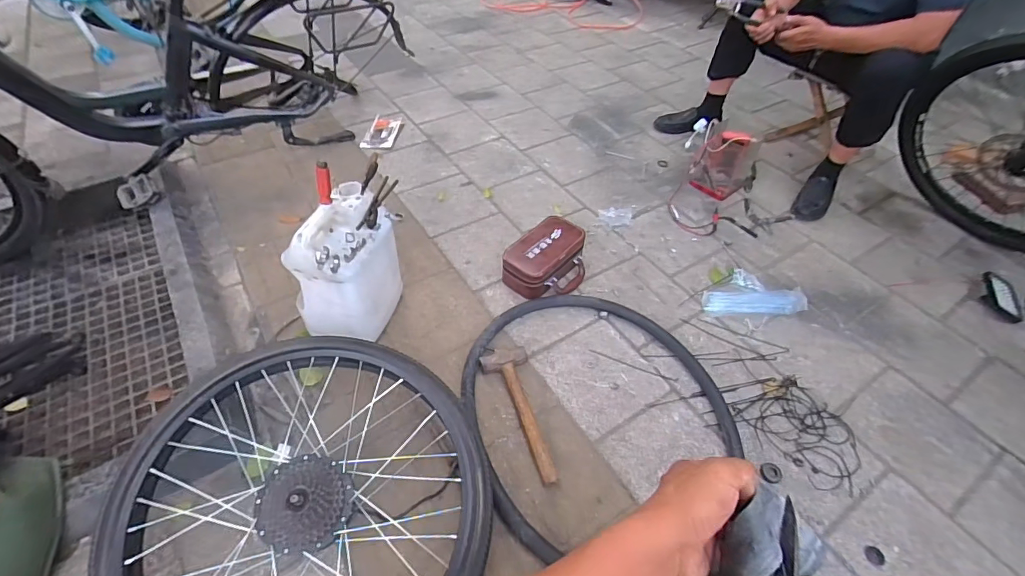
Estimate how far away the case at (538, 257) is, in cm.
127.3
